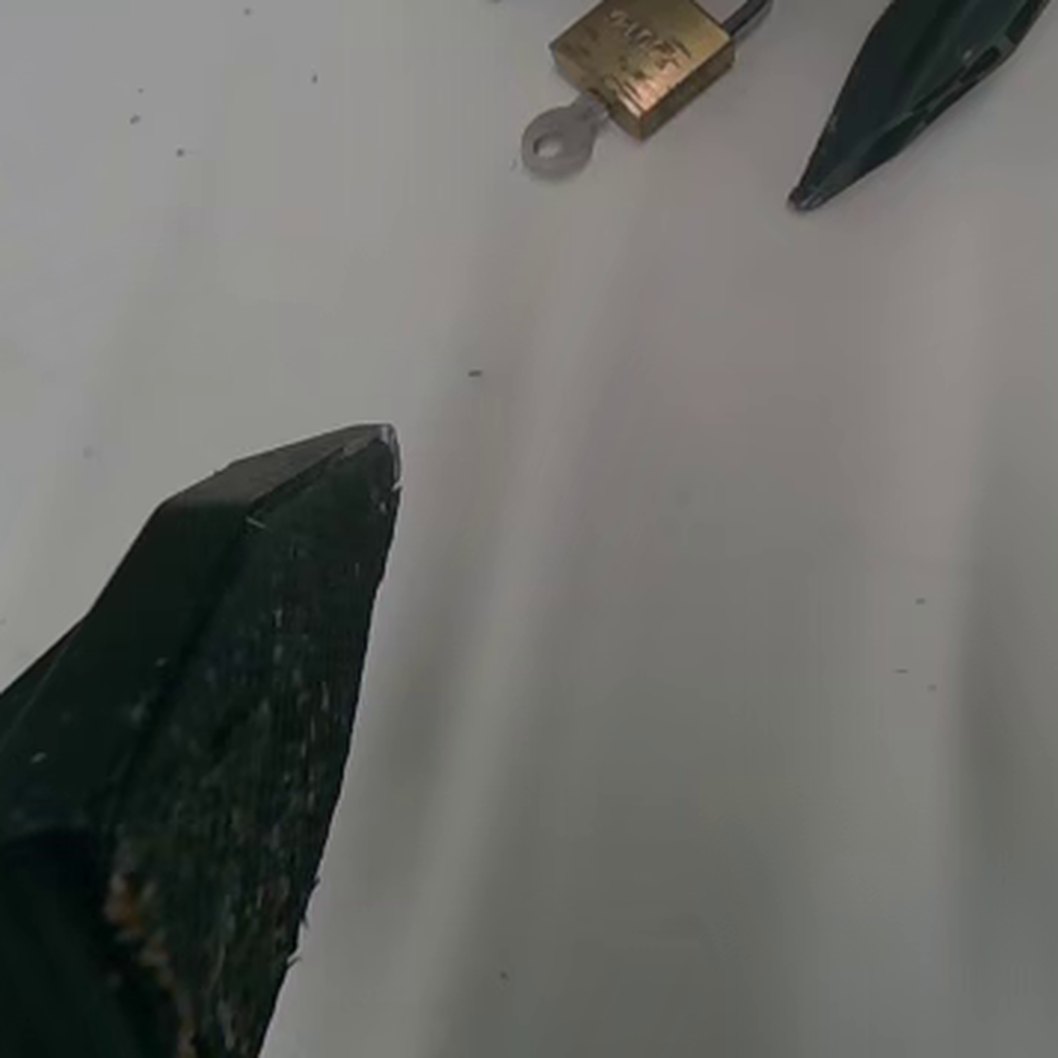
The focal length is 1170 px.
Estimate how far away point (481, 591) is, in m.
0.171
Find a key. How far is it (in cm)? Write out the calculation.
Pixel: (567, 137)
Opposite edges: (531, 172), (596, 107)
Span in the image = √((596 - 531)² + (172 - 107)²) = 92 px
Physical span ≈ 1.6 cm
Depth = focal length × physical span / span in the image = 1170 × 1.6 / 92 = 20.3 cm
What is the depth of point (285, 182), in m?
0.200
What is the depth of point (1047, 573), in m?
0.167
